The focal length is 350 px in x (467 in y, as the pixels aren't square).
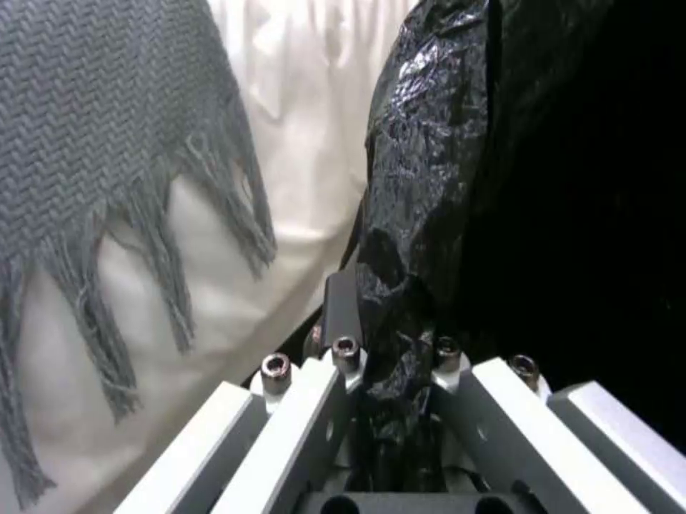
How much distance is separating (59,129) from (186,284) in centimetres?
10.7

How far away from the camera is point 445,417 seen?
9.9cm

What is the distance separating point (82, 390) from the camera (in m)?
0.222

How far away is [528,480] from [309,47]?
335 millimetres

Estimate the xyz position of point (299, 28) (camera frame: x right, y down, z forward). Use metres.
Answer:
(-0.043, -0.166, 0.332)

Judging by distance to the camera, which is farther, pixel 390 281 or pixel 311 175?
pixel 311 175

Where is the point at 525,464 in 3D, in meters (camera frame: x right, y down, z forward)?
(0.037, 0.031, 0.071)

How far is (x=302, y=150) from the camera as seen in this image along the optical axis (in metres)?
0.328

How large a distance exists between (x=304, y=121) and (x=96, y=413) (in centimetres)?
23.7

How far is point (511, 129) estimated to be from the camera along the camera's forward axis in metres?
0.126

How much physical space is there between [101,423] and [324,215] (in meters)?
0.214

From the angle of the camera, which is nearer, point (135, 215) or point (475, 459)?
point (475, 459)

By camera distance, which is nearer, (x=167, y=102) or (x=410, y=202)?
(x=410, y=202)

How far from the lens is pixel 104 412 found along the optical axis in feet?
0.749

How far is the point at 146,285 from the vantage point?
245 millimetres

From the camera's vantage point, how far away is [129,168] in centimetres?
24.4

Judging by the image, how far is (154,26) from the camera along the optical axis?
0.258m
